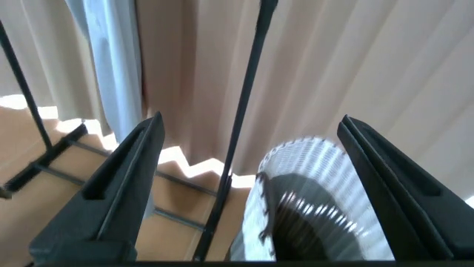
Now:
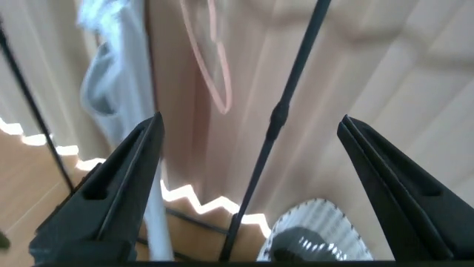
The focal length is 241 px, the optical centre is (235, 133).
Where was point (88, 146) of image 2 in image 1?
[67, 104]
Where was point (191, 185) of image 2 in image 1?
[179, 146]
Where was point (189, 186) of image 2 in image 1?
[178, 147]
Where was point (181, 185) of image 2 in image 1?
[169, 145]
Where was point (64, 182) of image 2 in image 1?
[43, 140]
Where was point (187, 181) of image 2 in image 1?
[176, 141]
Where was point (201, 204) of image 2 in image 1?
[190, 165]
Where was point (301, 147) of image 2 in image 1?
[296, 84]
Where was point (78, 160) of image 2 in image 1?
[58, 122]
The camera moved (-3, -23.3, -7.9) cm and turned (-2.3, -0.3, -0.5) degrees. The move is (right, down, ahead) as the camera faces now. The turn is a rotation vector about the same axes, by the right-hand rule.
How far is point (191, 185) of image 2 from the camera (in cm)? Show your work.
Match in image 1: (179, 146)
Lens distortion: small
With the camera's turn undone = (179, 146) rotated by (2.3, 0.3, 0.5) degrees = (180, 136)
Disparity in y = 136 - 185 = -49 px
Pixels from centre = 136 - 133 = 3 px
Depth = (focal length * move down - pixels from centre * move ahead) / disparity = (241 * (-23.3) - 3 * (-7.9)) / (-49) = (-5615.3 - (-23.7)) / (-49) = -5591.6 / (-49) = 114.1 cm
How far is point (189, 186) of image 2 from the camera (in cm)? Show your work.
Match in image 1: (178, 147)
Lens distortion: small
With the camera's turn undone = (178, 147) rotated by (2.3, 0.3, 0.5) degrees = (179, 137)
Disparity in y = 137 - 186 = -49 px
Pixels from centre = 137 - 133 = 4 px
Depth = (focal length * move down - pixels from centre * move ahead) / disparity = (241 * (-23.3) - 4 * (-7.9)) / (-49) = (-5615.3 - (-31.6)) / (-49) = -5583.7 / (-49) = 114.0 cm
